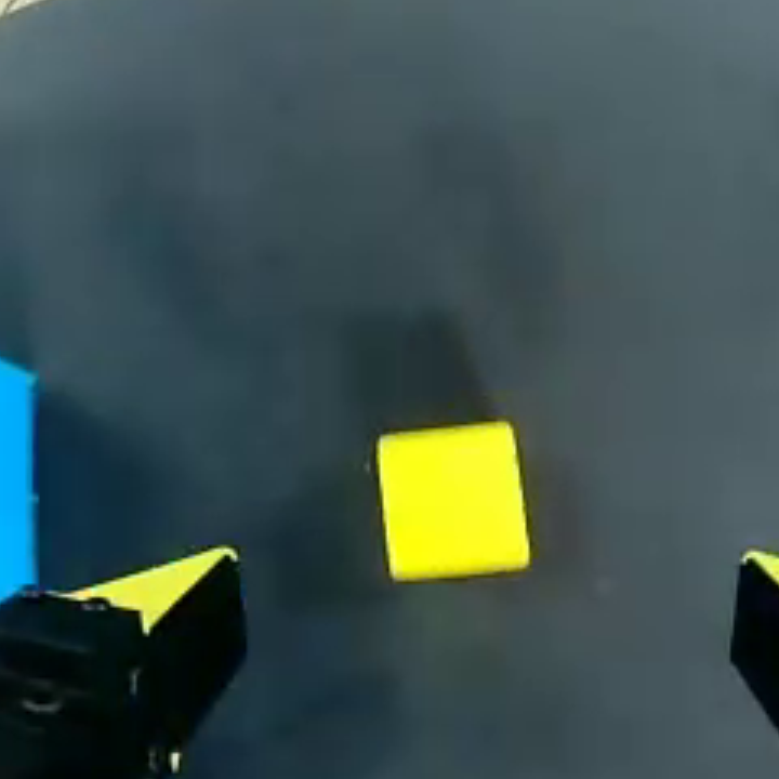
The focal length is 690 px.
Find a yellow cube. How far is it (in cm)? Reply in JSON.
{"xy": [449, 478], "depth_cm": 14.1}
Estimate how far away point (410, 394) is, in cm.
17.9
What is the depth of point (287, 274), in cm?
19.0
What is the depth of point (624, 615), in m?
0.16
